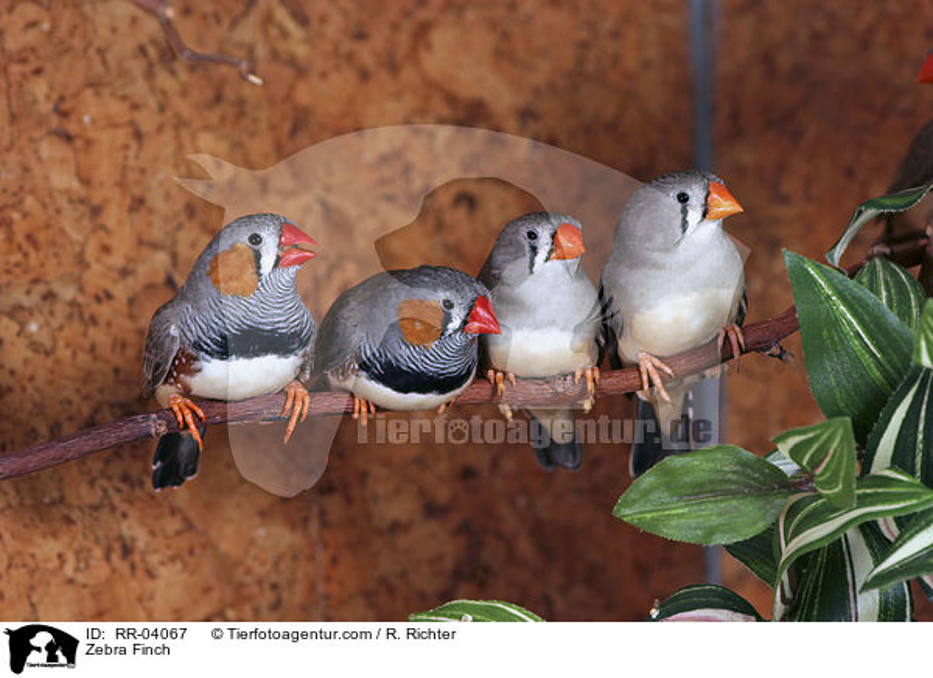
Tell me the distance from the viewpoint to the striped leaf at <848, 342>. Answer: 34.5 cm
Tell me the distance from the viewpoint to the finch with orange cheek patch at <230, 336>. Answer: 40.3 cm
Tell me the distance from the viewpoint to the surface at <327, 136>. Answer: 43.2 cm
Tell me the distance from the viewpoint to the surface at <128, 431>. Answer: 39.8 cm
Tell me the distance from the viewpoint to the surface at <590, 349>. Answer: 42.7 cm
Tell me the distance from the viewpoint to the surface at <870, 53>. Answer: 46.5 cm
